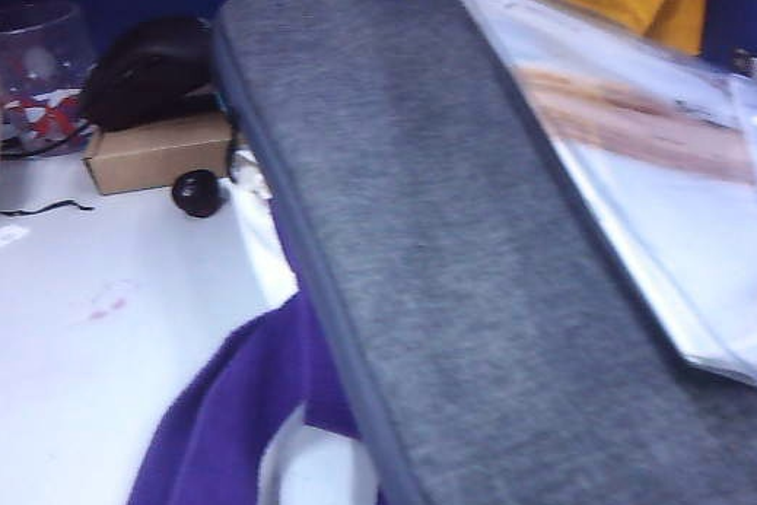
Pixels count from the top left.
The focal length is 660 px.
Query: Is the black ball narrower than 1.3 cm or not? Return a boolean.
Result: false
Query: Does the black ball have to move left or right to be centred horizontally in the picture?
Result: right
